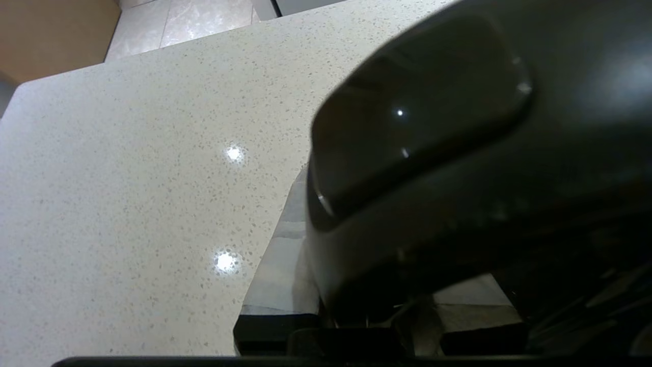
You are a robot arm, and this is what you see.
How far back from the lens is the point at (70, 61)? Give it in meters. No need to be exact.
1.96 meters.
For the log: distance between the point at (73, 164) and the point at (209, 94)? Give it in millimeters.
213 millimeters.
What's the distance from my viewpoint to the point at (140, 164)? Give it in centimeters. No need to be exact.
42 centimeters.
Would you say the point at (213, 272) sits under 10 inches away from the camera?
No.
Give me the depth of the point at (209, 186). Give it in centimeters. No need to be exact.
37 centimeters.
